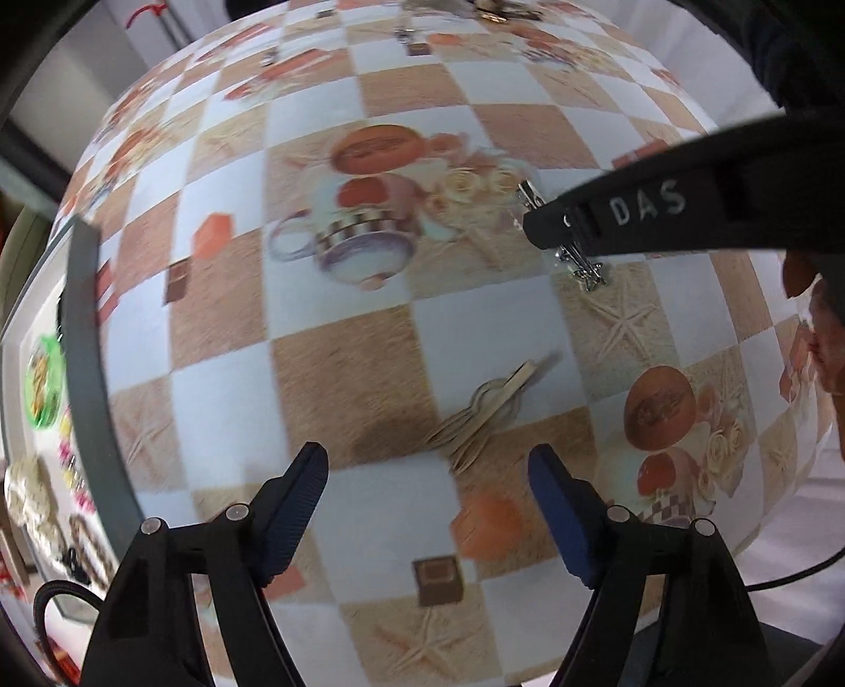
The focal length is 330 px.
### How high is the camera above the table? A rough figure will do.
The camera is at 13cm.

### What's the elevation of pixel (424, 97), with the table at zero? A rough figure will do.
It's 0cm up.

